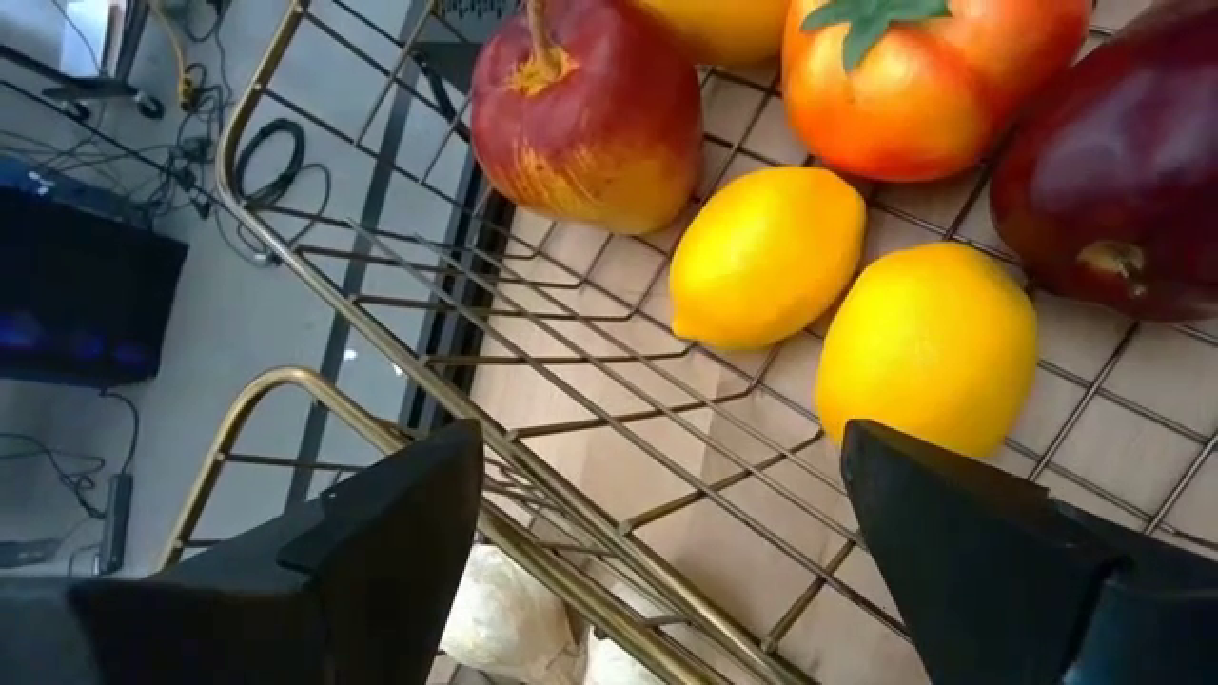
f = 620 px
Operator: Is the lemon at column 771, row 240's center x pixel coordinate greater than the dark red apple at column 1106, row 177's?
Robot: no
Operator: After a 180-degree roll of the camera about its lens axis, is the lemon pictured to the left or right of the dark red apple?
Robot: right
